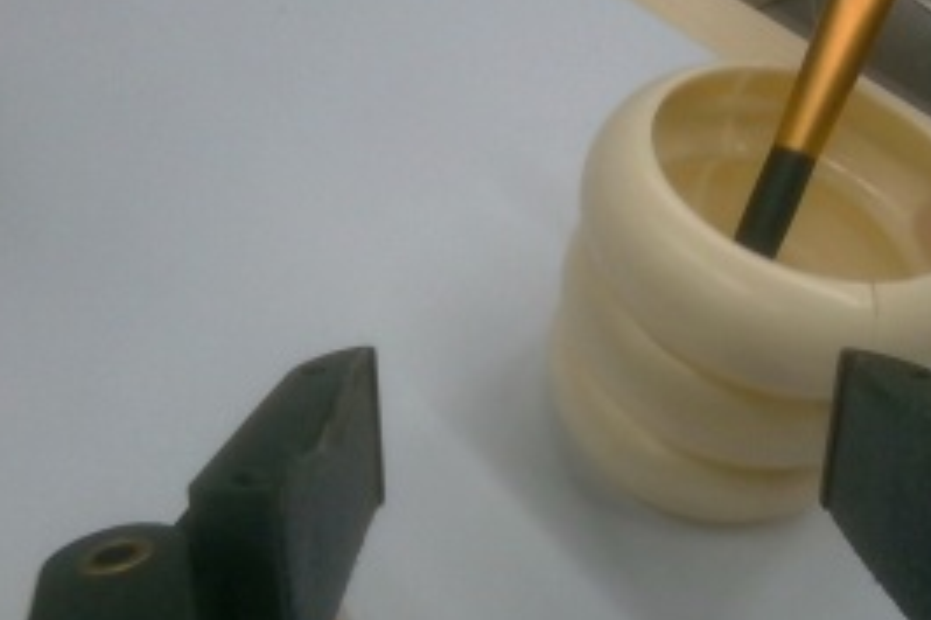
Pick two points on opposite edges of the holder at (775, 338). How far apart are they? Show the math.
Physical size ≈ 13.1 cm
Opposite edges: (581, 446), (908, 105)
Apparent size = √((908 - 581)² + (446 - 105)²) = 472 px
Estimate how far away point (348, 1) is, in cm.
37.8
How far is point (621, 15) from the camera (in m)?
0.41
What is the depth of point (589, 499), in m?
0.23
